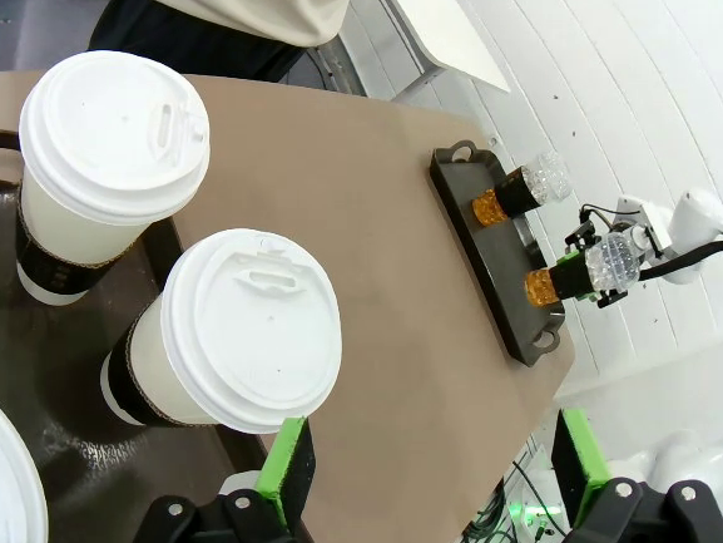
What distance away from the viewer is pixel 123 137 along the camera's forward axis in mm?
159

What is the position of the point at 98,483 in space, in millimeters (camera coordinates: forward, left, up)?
(238, 172, -137)

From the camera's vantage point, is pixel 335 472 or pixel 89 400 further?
pixel 335 472

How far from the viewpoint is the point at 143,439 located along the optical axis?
0.901 feet

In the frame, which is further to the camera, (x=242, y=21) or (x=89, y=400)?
(x=242, y=21)

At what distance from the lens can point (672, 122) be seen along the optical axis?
1.049 m

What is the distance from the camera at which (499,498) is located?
29.98 inches

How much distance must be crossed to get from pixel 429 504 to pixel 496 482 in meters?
0.155

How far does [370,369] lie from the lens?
0.467 meters

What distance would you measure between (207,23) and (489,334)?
0.612 meters

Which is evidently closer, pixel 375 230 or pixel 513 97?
pixel 375 230

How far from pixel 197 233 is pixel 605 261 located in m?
0.533

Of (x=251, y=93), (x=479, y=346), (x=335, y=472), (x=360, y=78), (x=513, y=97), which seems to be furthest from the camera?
(x=360, y=78)

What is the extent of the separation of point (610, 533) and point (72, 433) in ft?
0.975

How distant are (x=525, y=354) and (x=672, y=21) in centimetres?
112.6

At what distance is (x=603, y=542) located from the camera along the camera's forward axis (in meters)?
0.066

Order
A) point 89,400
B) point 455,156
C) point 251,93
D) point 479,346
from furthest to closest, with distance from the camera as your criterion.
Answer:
point 455,156
point 479,346
point 251,93
point 89,400

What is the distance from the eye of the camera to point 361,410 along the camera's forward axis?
1.431 ft

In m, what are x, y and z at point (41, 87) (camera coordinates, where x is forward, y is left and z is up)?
(0.138, 0.127, 0.073)

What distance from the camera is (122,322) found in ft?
0.976

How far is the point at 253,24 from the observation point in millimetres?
535

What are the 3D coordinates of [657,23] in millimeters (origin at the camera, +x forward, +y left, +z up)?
(1005, -880, 745)

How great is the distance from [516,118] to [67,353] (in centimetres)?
141.7
